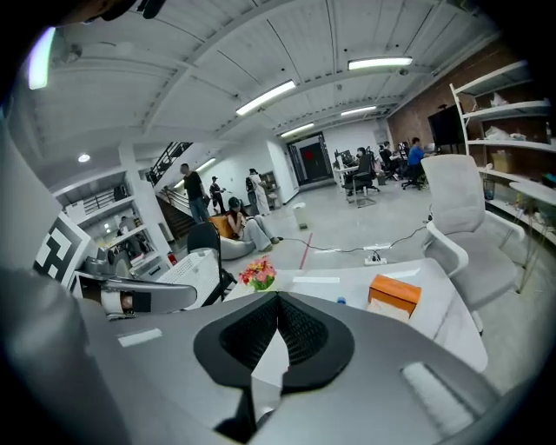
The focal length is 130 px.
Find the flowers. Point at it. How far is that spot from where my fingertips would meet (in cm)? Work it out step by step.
Where the fingertips would meet: at (269, 288), depth ~ 10.7 cm
Flowers: at (258, 274), depth ~ 45.5 cm
Ahead = object depth - fingertip depth = 45.5 - 10.7 = 34.8 cm
Right of the fingertips ~ -6.3 cm
Down from the fingertips ~ 11.8 cm
Straight-line distance = sqrt(ahead**2 + right**2 + down**2) = sqrt(34.8**2 + (-6.3)**2 + 11.8**2) = 37.3 cm
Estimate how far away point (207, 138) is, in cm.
285.1
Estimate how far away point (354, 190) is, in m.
2.140
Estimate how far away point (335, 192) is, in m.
4.007
